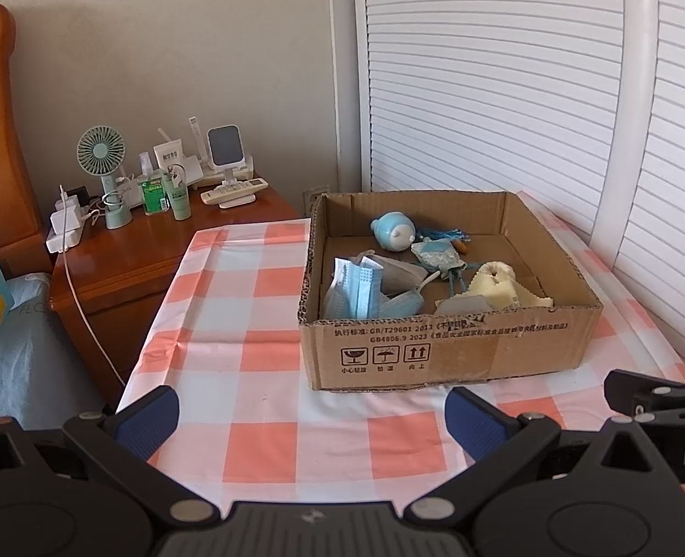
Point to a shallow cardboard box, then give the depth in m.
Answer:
(449,347), 0.310 m

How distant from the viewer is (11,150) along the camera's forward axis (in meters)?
0.569

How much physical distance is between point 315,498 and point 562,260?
31.4cm

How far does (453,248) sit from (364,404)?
220 millimetres

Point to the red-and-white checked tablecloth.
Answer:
(261, 319)

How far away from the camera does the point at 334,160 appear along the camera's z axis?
115.3cm

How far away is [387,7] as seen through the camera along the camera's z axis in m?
0.808

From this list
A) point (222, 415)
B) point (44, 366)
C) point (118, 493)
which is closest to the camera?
point (118, 493)

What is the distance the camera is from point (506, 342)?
31.0cm

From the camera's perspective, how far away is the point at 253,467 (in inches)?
11.10

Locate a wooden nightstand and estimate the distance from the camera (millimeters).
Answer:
(136, 264), 627 millimeters

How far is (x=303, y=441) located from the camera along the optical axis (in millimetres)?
302

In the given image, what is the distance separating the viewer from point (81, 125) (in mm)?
768

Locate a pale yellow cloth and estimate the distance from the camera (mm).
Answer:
[501,290], 383 mm

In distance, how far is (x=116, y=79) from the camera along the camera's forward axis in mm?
760

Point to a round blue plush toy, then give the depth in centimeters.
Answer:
(392, 232), 46.8 centimeters

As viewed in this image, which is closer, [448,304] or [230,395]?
[230,395]

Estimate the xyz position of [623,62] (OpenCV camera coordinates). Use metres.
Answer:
(0.366, -0.277, 0.379)

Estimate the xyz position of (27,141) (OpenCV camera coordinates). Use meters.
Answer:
(-0.723, -0.333, 0.709)

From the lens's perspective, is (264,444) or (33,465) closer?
(33,465)

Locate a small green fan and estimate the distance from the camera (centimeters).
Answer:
(100, 154), 68.2 centimeters

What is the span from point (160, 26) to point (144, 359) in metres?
0.791

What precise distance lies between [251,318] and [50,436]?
34.9 centimetres
